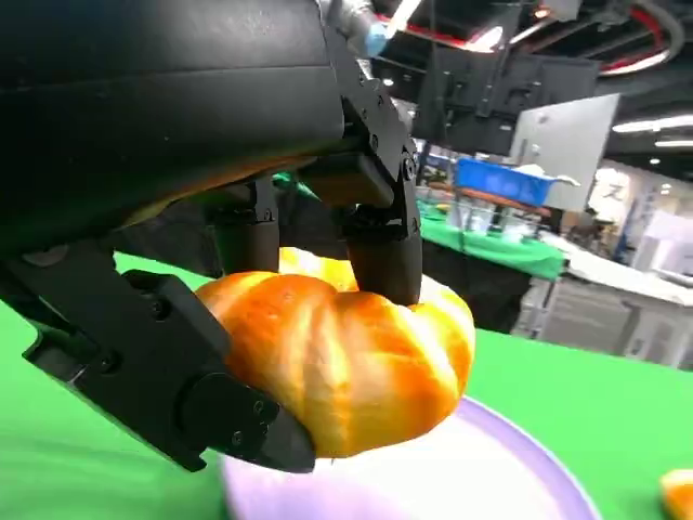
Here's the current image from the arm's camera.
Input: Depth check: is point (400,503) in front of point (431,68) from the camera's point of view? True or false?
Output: true
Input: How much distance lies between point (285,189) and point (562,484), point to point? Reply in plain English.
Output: The distance is about 0.761 m.
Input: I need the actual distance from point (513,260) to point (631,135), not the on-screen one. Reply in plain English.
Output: About 5.391 m apart.
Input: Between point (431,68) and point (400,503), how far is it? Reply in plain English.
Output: Somewhere around 2.601 m.
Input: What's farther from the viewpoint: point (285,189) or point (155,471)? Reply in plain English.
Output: Probably point (285,189).
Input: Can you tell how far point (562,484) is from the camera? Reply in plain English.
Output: 0.239 m or so.
